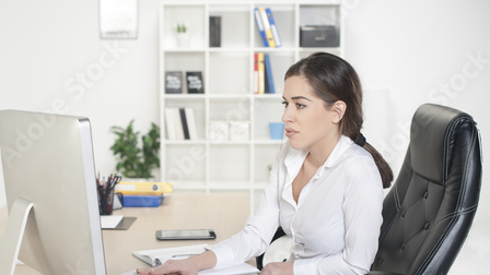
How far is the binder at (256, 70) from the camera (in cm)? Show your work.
Opposite edges: (256, 52), (255, 94)
Real size ≈ 33.2 cm
Apparent size = √((256 - 255)² + (94 - 52)²) = 42 px
Focal length ≈ 590 px
Distance from the camera = focal length · real size / apparent size = 590 · 33.2 / 42 = 466.4 cm
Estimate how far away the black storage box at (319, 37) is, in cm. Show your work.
Opposite edges: (299, 36), (339, 36)
Real size ≈ 31.8 cm
Apparent size = 339 - 299 = 40 px
Distance from the camera = focal length · real size / apparent size = 590 · 31.8 / 40 = 469.1 cm
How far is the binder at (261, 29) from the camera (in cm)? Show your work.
Opposite edges: (254, 8), (266, 47)
Real size ≈ 32.7 cm
Apparent size = √((266 - 254)² + (47 - 8)²) = 41 px
Distance from the camera = focal length · real size / apparent size = 590 · 32.7 / 41 = 470.6 cm
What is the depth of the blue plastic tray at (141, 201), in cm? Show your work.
Opposite edges: (119, 198), (163, 198)
Real size ≈ 19.1 cm
Apparent size = 163 - 119 = 44 px
Distance from the camera = focal length · real size / apparent size = 590 · 19.1 / 44 = 256.1 cm
